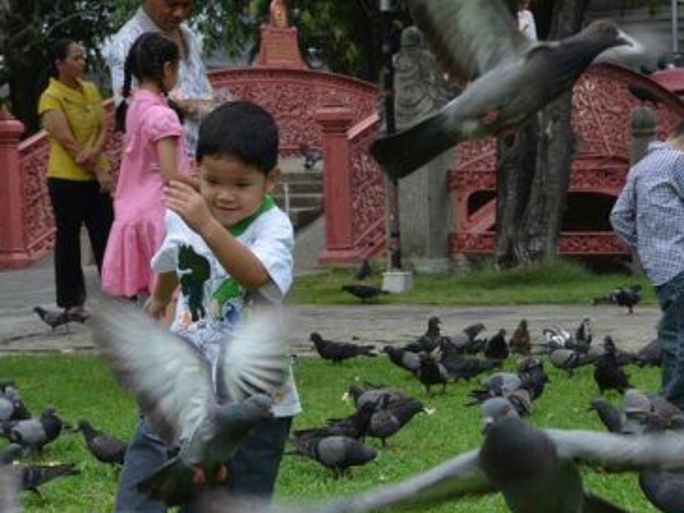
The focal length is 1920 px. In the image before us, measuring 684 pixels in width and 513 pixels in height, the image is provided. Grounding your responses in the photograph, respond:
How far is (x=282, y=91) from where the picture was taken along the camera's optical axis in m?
24.2

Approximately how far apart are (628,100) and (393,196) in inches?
161

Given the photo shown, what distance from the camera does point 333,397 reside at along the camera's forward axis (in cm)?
1030

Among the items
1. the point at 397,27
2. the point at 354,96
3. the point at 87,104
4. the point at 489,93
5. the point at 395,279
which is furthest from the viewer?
the point at 397,27

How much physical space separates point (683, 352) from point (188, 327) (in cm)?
380

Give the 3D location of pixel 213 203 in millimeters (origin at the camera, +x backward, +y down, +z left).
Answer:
(-5442, -149, 365)

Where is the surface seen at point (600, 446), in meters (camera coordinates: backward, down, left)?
(-4.17, 0.41, -0.56)

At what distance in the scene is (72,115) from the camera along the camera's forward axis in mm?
11183

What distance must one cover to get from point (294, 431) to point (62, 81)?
4.02 metres

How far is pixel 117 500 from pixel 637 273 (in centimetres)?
1377

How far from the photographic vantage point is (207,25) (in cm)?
3282

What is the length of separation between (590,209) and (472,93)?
17770mm

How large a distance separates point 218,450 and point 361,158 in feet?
52.0

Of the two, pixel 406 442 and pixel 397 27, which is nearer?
pixel 406 442

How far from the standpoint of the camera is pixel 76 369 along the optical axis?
11647mm

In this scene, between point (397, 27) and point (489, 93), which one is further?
point (397, 27)

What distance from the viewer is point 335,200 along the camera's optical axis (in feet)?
66.2

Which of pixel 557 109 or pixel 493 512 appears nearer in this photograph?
pixel 493 512

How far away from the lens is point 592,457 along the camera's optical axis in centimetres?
415

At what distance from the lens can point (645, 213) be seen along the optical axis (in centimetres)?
889

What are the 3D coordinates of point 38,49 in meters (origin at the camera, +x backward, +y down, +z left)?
(-36.98, -3.98, 5.84)

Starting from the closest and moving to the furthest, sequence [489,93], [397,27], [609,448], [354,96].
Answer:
1. [609,448]
2. [489,93]
3. [354,96]
4. [397,27]

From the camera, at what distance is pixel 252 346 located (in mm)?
4869
